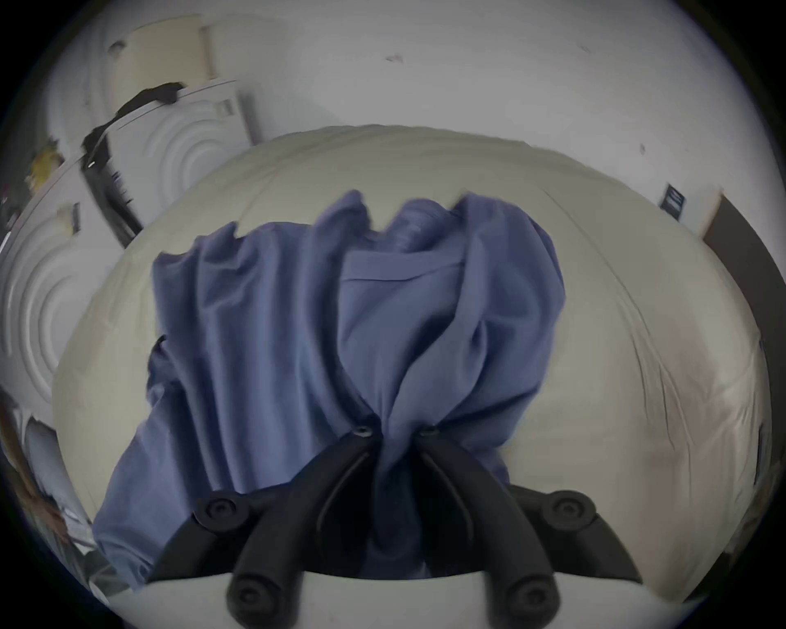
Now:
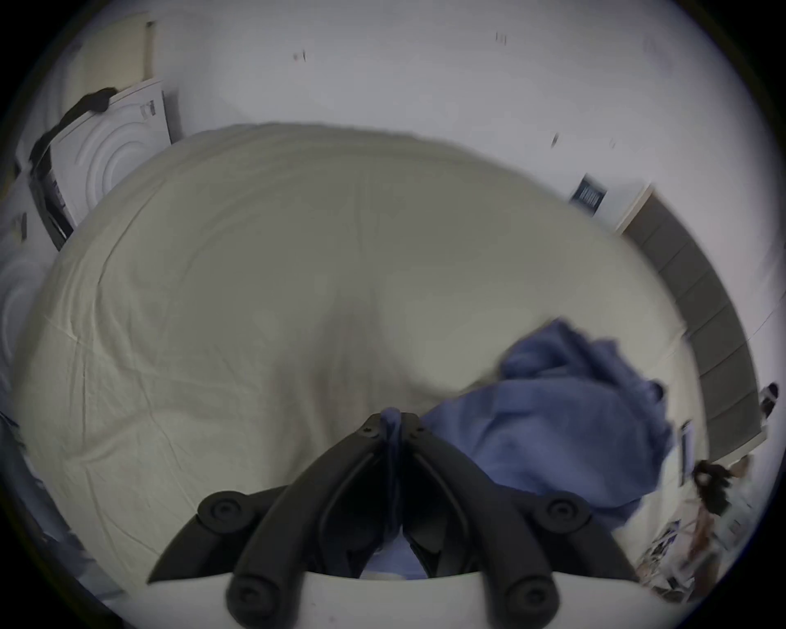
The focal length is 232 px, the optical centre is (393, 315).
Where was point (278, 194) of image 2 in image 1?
[486, 183]
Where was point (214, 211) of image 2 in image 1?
[411, 189]
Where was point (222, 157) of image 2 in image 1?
[354, 140]
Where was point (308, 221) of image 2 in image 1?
[550, 222]
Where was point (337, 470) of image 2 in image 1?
on the gripper
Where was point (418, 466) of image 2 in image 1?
on the gripper
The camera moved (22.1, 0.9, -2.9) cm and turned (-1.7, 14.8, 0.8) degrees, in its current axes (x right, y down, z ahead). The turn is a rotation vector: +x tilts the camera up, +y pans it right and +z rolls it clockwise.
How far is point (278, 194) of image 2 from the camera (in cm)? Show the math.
Same point in image 1: (486, 183)
Lens distortion: too large to triangulate
Estimated depth: about 29.2 cm
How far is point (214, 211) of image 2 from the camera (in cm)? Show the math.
Same point in image 1: (411, 189)
Lens distortion: too large to triangulate
Estimated depth: about 25.2 cm
